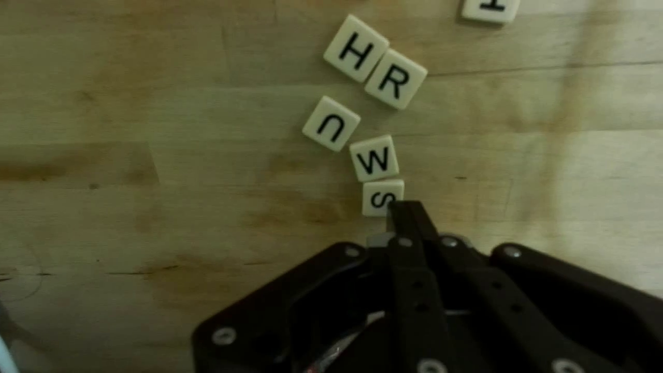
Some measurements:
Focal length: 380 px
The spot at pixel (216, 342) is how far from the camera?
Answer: 8.3 cm
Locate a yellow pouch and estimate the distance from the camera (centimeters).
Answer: no yellow pouch in this image
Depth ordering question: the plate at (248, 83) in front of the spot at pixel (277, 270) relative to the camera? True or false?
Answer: no plate in this image
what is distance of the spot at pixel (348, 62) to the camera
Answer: 14.6 cm
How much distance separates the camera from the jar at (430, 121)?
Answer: not in this picture
